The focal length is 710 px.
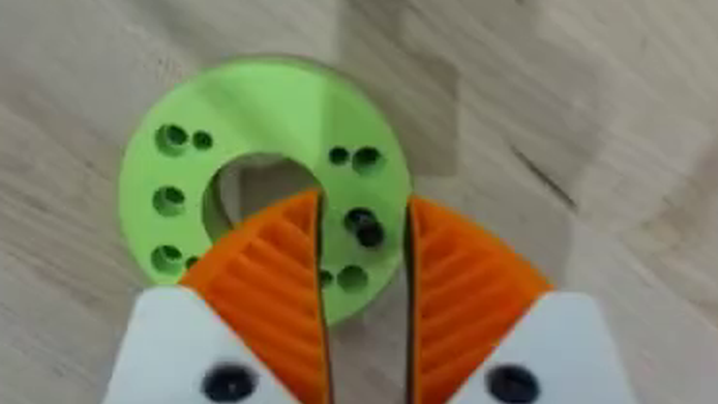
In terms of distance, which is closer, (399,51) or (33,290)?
(399,51)

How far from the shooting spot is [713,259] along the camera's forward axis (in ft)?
0.80

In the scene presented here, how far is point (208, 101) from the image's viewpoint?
20.0cm

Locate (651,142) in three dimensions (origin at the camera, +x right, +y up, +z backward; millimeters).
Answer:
(94, 19, -229)

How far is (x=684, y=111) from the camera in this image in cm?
22.6

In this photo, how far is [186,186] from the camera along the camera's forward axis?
211mm

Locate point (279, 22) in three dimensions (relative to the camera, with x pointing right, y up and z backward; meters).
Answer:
(-0.024, 0.054, -0.213)

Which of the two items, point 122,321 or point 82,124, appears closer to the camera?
point 82,124

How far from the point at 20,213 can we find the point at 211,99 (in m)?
0.08

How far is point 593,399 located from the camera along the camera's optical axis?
12.8 cm

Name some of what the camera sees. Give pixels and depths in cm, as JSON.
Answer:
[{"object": "small dark screw", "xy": [364, 229], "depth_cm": 20.7}]

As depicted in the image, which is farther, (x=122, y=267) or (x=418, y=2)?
(x=122, y=267)

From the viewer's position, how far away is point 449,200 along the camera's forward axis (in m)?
0.23

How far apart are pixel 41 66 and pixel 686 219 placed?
0.699 feet

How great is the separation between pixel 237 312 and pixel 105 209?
0.09 m

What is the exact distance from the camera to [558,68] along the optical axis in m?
0.22

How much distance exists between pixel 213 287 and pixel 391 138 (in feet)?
0.24

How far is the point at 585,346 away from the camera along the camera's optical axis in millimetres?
140
